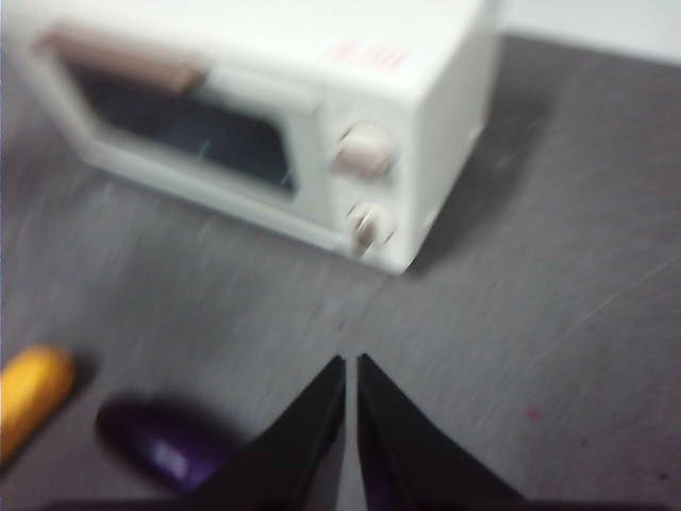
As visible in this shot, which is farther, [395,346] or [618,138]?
[618,138]

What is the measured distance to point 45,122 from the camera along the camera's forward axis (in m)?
0.574

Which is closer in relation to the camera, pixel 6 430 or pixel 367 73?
pixel 367 73

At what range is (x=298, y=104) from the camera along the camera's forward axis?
0.984ft

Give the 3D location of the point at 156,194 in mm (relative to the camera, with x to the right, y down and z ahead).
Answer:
(-198, -62, 497)

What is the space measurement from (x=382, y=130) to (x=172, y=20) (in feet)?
0.515

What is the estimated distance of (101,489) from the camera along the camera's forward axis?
0.335m

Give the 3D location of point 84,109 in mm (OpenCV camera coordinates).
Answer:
(-237, -130, 433)

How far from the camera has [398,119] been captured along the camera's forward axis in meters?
0.271

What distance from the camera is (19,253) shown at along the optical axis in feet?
1.502

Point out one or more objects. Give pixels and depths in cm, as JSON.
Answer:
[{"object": "eggplant", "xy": [160, 447], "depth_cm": 31.8}]

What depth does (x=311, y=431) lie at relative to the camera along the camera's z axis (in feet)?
0.268

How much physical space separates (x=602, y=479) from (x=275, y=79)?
0.339 m

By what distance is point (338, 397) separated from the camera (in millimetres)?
97

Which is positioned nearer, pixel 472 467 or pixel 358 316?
pixel 472 467

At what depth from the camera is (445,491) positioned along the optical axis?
6.6 centimetres

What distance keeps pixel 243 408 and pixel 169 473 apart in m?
0.068

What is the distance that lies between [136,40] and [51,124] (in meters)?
0.335
